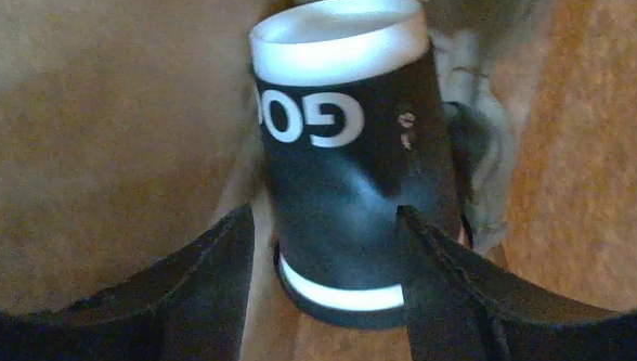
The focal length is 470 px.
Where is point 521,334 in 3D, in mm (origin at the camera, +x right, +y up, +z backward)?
(23, -17, -53)

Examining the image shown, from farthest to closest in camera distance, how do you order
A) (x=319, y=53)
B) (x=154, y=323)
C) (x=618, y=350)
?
(x=319, y=53) → (x=154, y=323) → (x=618, y=350)

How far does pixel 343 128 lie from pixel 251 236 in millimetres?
43

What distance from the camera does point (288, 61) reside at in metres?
0.141

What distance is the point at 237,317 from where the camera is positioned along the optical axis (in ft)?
0.394

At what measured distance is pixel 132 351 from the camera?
0.058m

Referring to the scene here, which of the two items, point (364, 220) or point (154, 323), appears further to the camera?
point (364, 220)

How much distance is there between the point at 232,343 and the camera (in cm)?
11.4

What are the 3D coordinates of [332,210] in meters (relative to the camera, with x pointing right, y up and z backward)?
(0.005, -0.010, -0.151)

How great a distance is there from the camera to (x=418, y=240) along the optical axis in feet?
0.369

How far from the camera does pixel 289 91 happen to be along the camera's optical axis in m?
0.143

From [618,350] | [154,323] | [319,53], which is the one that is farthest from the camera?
[319,53]

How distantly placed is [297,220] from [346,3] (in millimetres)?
75

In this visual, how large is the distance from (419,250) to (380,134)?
46 millimetres

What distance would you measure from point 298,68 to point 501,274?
0.083 metres

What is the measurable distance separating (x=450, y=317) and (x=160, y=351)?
0.048 m

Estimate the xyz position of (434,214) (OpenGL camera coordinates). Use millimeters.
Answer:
(39, -11, -158)

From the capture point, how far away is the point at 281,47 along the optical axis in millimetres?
141

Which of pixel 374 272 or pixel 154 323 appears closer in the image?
pixel 154 323

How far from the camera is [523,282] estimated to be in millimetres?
83

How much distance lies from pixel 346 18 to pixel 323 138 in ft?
0.133

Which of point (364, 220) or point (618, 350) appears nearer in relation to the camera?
point (618, 350)

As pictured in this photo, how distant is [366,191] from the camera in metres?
0.147
